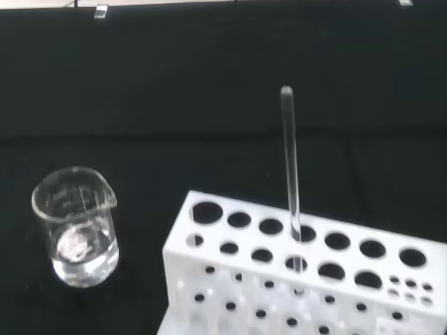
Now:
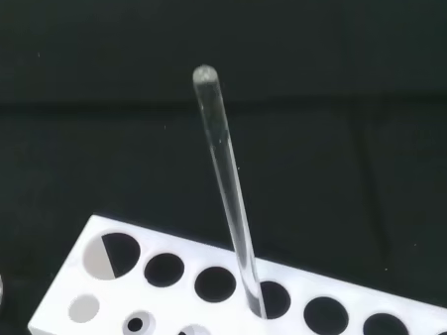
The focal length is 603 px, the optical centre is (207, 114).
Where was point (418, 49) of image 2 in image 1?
[388, 96]
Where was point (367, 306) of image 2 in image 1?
[360, 235]
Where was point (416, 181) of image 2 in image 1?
[389, 182]
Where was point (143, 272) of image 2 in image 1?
[226, 221]
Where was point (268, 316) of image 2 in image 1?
[303, 242]
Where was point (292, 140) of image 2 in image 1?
[304, 157]
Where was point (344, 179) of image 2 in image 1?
[341, 182]
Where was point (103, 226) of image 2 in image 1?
[198, 197]
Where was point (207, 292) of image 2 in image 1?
[266, 231]
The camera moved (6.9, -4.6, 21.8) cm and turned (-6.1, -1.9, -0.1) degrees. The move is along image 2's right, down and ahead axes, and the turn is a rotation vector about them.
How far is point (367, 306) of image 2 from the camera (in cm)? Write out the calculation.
In image 1: (360, 235)
Lens distortion: small
Without the rotation = (360, 235) rotated by (6.1, 1.9, 0.1) degrees = (379, 170)
Disparity in y = 170 - 306 = -136 px
Pixels from centre = 170 - 114 = 56 px
Depth = (focal length · move down - pixels from centre · move ahead) / disparity = (603 · (-4.6) - 56 · 21.8) / (-136) = (-2773.8 - 1220.8) / (-136) = -3994.6 / (-136) = 29.4 cm
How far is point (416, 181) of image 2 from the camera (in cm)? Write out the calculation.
In image 1: (389, 182)
Lens distortion: small
Without the rotation = (389, 182) rotated by (6.1, 1.9, 0.1) degrees = (410, 118)
Disparity in y = 118 - 181 = -63 px
Pixels from centre = 118 - 114 = 4 px
Depth = (focal length · move down - pixels from centre · move ahead) / disparity = (603 · (-4.6) - 4 · 21.8) / (-63) = (-2773.8 - 87.2) / (-63) = -2861 / (-63) = 45.4 cm
